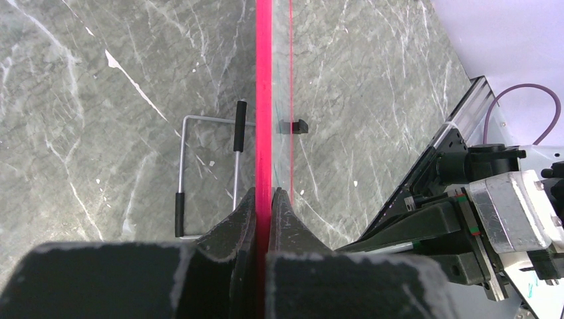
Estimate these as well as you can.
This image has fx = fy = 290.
Q1. please estimate depth for pixel [91, 61]
(Unit: centimetres)
A1. 31.5

Q2. What's the distance to pixel [398, 64] from the camera position (centimetres)?
A2. 55.2

Q3. How far from the camera would you say pixel [266, 20] is (centimetres)?
A3. 11.0

Q4. Would pixel [498, 212] be farther from the viewpoint than pixel [58, 160]? Return a boolean.
A4. False

Q5. Guess how far pixel [58, 190] is from the lens. (Unit: centimetres)
A5. 29.5

